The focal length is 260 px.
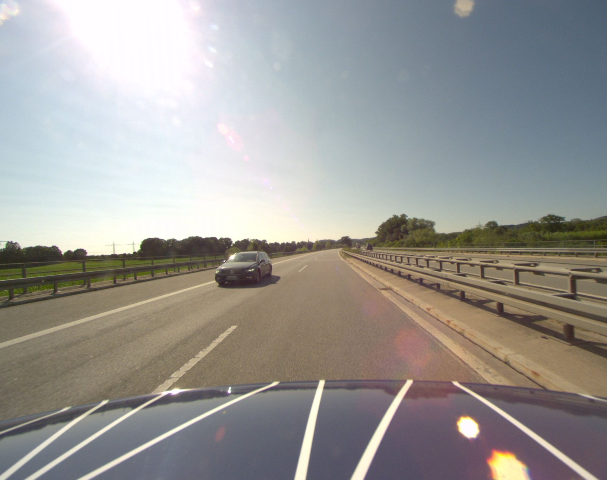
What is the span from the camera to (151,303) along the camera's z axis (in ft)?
29.0

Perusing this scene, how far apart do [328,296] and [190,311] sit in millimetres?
4241

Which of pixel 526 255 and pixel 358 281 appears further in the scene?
pixel 526 255

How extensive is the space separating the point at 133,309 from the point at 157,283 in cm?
619

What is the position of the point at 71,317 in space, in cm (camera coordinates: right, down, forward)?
(-601, 203, 716)

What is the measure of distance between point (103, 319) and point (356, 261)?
20.5 metres

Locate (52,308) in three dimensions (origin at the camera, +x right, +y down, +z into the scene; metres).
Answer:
(-7.57, 2.09, 8.39)

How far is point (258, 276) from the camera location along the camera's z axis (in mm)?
11906

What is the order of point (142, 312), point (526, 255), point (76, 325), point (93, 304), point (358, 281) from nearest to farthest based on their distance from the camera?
point (76, 325), point (142, 312), point (93, 304), point (358, 281), point (526, 255)

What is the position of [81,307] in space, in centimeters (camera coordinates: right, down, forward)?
(-678, 209, 845)

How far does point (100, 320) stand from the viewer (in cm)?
689

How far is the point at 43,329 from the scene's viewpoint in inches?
243

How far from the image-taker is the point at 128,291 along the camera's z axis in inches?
446

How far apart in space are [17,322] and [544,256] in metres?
29.6

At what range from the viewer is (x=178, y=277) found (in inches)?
650

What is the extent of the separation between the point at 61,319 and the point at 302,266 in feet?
57.1

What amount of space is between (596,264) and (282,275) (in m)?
17.9

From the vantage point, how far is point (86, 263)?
498 inches

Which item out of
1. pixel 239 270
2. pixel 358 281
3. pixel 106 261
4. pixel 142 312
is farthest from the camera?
pixel 106 261

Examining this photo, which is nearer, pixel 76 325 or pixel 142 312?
pixel 76 325

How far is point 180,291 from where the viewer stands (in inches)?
419

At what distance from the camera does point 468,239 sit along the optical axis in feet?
146

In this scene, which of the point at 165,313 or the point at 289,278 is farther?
the point at 289,278
